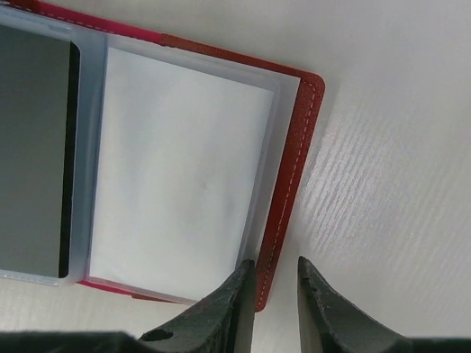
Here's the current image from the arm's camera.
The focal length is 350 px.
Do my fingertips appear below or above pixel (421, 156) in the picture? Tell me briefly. In the picture, the fingertips are below pixel (421, 156).
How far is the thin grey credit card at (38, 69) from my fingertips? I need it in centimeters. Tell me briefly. About 11.0 cm straight-line.
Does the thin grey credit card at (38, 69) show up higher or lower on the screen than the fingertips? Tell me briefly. In the photo, the thin grey credit card at (38, 69) appears higher than the fingertips.
